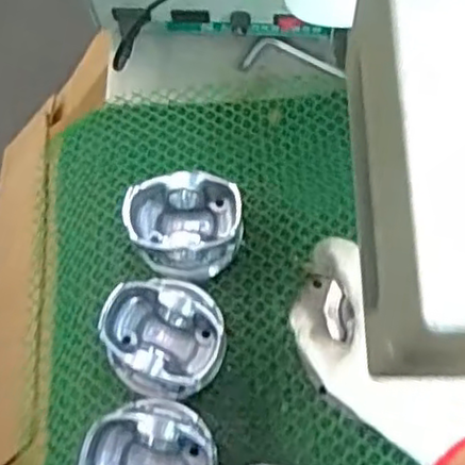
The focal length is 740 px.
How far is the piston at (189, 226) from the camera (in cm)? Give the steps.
Opposite edges: (122, 223), (243, 223)
Actual size ≈ 9.0 cm
Size in pixels = 243 − 122 = 121 px
Depth = focal length × actual size / size in pixels = 740 × 9.0 / 121 = 55.0 cm
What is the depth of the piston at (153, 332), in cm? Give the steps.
Opposite edges: (98, 338), (226, 338)
Actual size ≈ 8.9 cm
Size in pixels = 226 − 98 = 128 px
Depth = focal length × actual size / size in pixels = 740 × 8.9 / 128 = 51.5 cm
